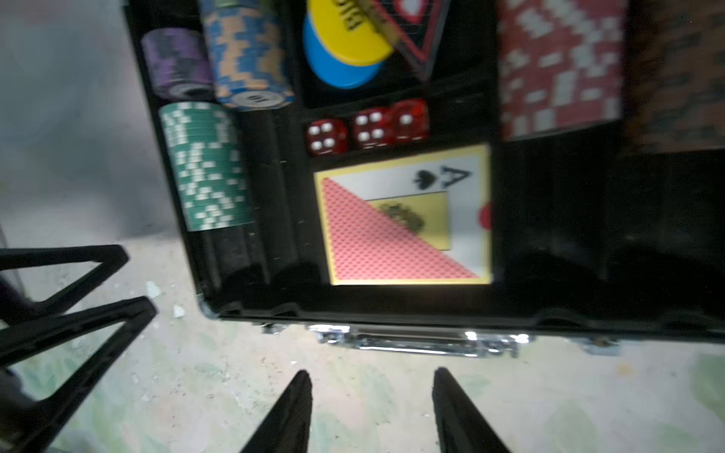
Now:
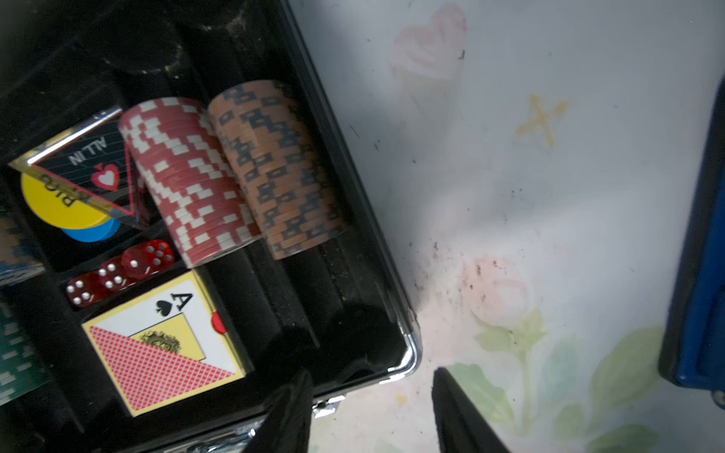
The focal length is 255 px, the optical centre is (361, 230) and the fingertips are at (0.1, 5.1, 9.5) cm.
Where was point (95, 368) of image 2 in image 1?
[309, 223]
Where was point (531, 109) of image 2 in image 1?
out of view
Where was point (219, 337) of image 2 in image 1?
[480, 231]
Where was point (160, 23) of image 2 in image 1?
out of view
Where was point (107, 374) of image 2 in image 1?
[321, 233]
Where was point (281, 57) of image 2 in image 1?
out of view
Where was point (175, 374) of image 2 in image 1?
[403, 256]
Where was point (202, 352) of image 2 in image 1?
[449, 242]
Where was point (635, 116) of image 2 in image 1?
out of view
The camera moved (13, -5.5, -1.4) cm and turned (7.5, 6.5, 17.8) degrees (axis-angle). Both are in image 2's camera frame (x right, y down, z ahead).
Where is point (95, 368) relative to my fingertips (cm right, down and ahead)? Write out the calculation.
Match in image 1: (309, 223)
Lens distortion: small
Corrected for the turn = (309, 223) rotated by (-7.5, -6.5, -17.8) degrees = (283, 278)
Shift in x = 283 - 95 = 188 px
Pixels from centre = 283 - 361 = -78 px
Depth = (focal length * move right - pixels from centre * move ahead) / shift = (255 * 13 - (-78) * (-1.4)) / 188 = (3315 - 109.2) / 188 = 3205.8 / 188 = 17.1 cm
Right of the camera: about -18.0 cm
Down from the camera: about 8.6 cm
Offset = (right, down, depth) - fingertips = (-18.0, 8.6, 17.1) - (0.1, 5.1, 9.5) = (-18.1, 3.5, 7.6) cm
If I closed now, would that point be between the fingertips? no
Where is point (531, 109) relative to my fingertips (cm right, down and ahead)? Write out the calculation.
Match in image 1: out of view, so can't triangulate
Depth by eye: about 13.4 cm
Right of the camera: about 9.0 cm
Down from the camera: about -6.0 cm
Offset = (right, down, depth) - fingertips = (9.0, -6.0, 13.4) - (0.1, 5.1, 9.5) = (8.9, -11.1, 3.9) cm
If I closed now, would that point be between the fingertips? no
